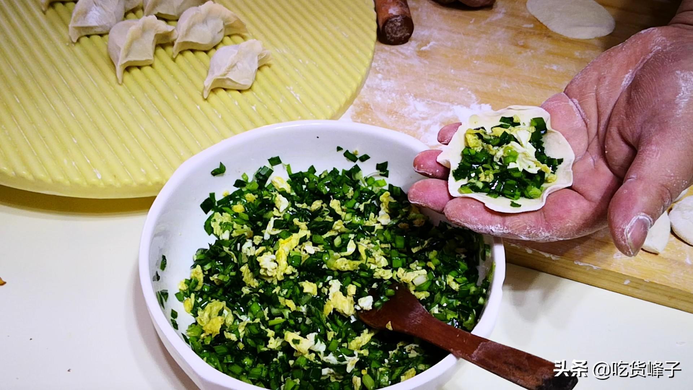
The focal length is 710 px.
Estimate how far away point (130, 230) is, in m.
0.531
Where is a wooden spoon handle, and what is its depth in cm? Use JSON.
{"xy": [495, 357], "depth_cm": 37.2}
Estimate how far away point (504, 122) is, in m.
0.467
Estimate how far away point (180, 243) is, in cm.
45.7
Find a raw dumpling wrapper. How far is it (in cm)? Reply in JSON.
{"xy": [549, 146], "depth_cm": 46.4}
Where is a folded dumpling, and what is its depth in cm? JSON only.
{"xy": [137, 42], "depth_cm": 56.0}
